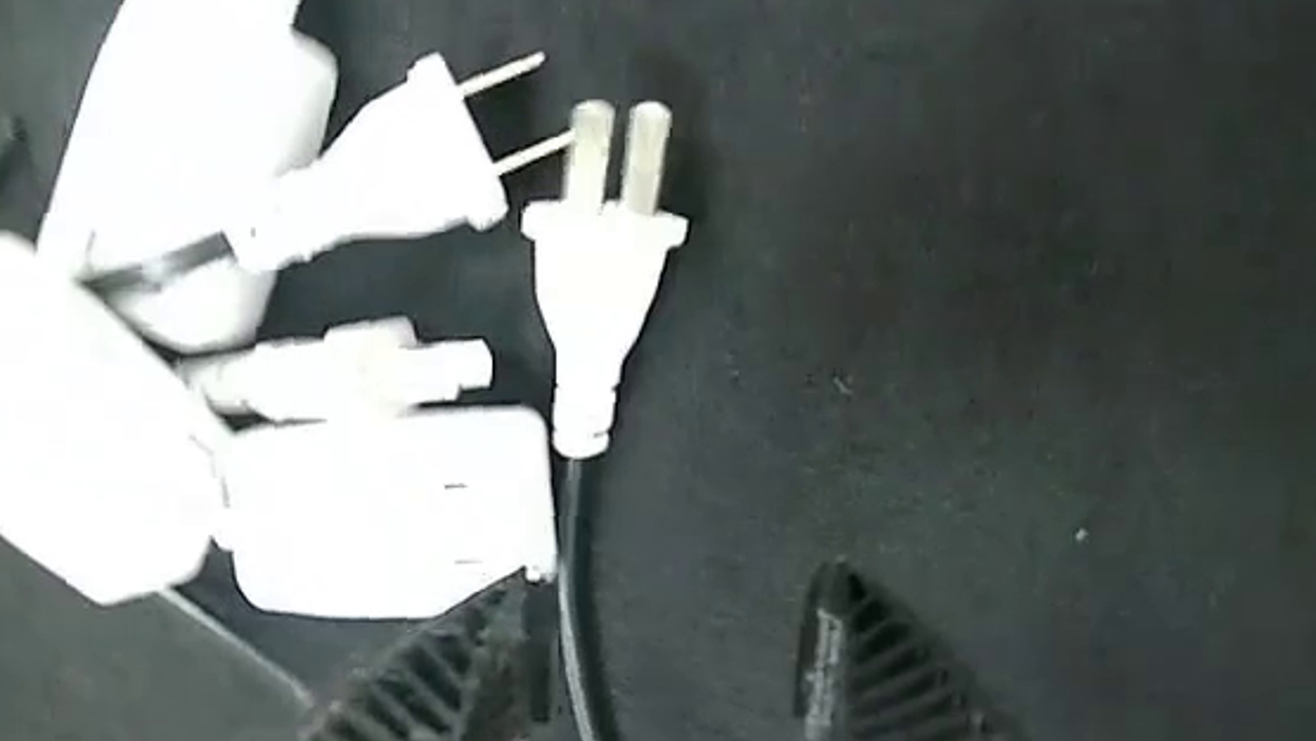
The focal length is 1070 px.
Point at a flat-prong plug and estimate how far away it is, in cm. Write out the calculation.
Position in the image: (597, 266)
Opposite edges: (534, 287), (663, 268)
Size in pixels = sqrt((663 - 534)^2 + (287 - 268)^2) = 130 px
Real size: about 1.9 cm
Distance from the camera = focal length * real size / size in pixels = 1070 * 1.9 / 130 = 15.6 cm
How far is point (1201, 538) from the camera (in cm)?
16.5
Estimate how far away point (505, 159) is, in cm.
16.8
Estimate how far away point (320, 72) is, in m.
0.16
